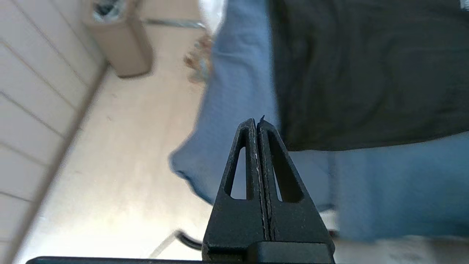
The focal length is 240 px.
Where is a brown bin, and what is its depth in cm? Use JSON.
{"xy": [119, 35], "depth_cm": 100.1}
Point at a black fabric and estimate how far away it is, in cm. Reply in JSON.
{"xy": [372, 54], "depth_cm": 34.7}
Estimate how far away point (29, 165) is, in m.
0.843
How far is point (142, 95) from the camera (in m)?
1.156
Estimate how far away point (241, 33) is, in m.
0.378
